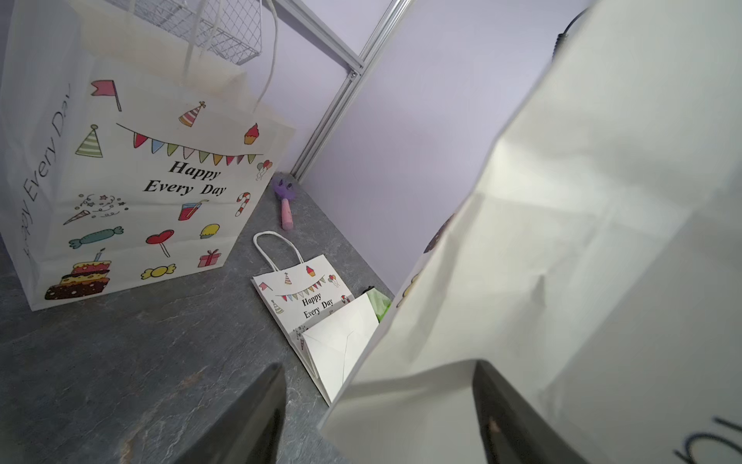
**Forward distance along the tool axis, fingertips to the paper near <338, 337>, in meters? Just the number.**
0.285

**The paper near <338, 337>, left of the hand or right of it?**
left

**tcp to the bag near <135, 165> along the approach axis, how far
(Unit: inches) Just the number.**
7.3

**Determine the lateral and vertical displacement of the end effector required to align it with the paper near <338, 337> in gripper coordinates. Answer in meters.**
0.066 left and 0.299 down

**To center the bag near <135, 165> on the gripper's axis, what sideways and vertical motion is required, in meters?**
0.228 left and 0.027 up

